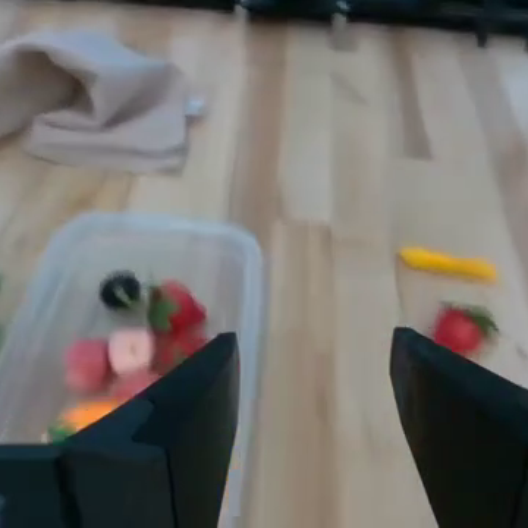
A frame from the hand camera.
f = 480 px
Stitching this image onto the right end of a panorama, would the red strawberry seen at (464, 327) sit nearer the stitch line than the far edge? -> no
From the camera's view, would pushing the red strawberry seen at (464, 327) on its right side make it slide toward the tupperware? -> yes
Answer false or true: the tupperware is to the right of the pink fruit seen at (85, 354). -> true
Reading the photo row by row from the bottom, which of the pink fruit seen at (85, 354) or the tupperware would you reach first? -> the pink fruit
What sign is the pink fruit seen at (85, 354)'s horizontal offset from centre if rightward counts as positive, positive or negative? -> negative
